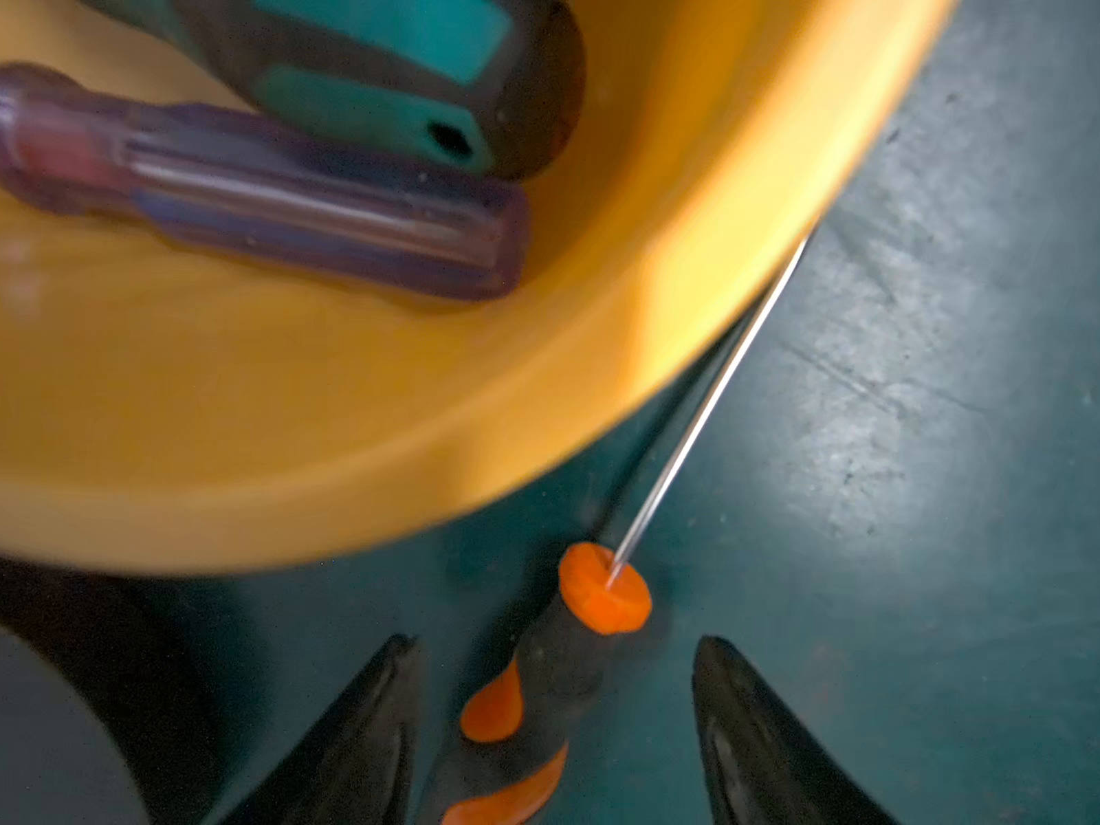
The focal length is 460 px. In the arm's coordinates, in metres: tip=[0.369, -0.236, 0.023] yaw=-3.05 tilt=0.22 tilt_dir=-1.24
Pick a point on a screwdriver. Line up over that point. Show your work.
Screwdriver: at (551, 679)
Where the gripper would land: (565, 664)
Gap right in the image ≈ -0.003 m
Gap up in the image ≈ 0.002 m
Image right, in the arm's axes = (cos(yaw), sin(yaw)) = (cos(-3.05), sin(-3.05)) = (-0.996, -0.091)
Image up, in the arm's axes = (-sin(yaw), cos(yaw)) = (0.091, -0.996)
Move = gap right × image right + gap up × image up = -0.003 × (-0.996, -0.091) + 0.002 × (0.091, -0.996) = (0.003, -0.002) m
Goal = tip + move = (0.369, -0.236) + (0.003, -0.002) = (0.372, -0.238) m
Distance to move = √(0.003² + (-0.002)²) = 0.004 m
Lined up to begin with (within 0.02 m)? 0.004 < 0.02, so yes
